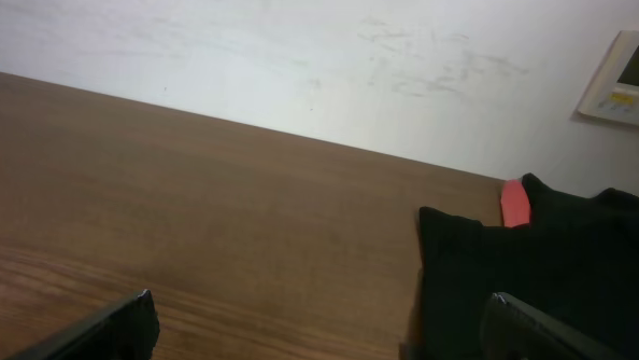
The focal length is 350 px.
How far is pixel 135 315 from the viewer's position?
8.4 cm

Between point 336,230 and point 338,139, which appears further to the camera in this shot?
point 338,139

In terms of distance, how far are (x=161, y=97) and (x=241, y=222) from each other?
0.367 metres

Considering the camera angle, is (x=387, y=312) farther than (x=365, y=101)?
No

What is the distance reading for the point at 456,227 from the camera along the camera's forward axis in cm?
43.8

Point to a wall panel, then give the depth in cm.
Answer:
[626,80], 50.4 cm

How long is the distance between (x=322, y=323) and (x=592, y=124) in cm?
55.2

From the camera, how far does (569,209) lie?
0.522 metres

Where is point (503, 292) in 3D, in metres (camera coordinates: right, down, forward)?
(0.187, 0.114, 0.352)

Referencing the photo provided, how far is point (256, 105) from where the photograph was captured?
0.617 m

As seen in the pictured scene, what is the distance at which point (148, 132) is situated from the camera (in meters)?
0.545

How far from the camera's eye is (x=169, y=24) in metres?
0.569

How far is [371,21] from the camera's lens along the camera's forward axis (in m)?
0.531

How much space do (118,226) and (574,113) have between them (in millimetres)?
662

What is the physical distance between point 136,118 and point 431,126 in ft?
1.635

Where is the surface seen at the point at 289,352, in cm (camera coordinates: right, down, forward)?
(-2.3, 13.2, 26.6)

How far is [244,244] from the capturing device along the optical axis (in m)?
0.364

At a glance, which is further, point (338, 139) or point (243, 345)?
point (338, 139)
